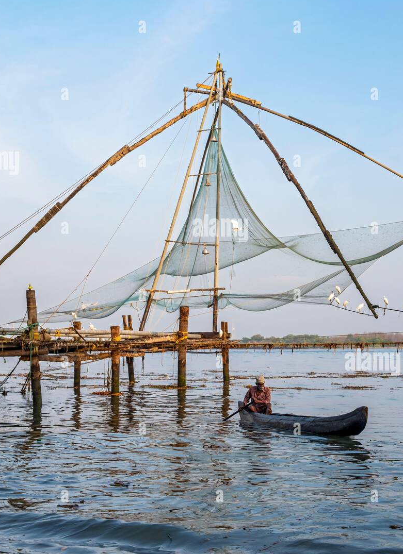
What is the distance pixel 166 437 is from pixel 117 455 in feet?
7.52

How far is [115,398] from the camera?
60.6ft

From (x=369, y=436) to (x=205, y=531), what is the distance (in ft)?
26.7

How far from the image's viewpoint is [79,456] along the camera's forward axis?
12.2 meters

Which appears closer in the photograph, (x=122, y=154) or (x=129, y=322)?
(x=122, y=154)

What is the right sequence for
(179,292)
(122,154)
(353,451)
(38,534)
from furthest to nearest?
(179,292)
(122,154)
(353,451)
(38,534)

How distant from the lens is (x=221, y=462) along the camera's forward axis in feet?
37.6

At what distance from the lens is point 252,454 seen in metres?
12.2

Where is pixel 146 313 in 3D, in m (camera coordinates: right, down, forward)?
(-1.88, 1.24, 19.68)

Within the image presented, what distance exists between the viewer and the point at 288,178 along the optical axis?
53.8ft

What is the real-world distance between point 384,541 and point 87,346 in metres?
12.7

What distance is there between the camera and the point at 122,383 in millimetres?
32380

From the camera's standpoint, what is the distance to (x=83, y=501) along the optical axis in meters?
8.87

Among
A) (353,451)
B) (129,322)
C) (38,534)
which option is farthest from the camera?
(129,322)

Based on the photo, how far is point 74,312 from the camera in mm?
19444

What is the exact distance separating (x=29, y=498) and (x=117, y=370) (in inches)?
384

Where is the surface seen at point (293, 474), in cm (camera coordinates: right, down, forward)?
(169, 360, 1044)

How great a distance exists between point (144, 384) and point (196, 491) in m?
22.3

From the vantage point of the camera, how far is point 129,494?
923 cm

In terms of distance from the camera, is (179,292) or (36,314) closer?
(36,314)

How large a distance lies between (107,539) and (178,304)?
1440cm

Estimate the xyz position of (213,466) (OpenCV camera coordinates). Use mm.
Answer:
(235, 3666, 11153)

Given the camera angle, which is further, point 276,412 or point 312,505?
point 276,412
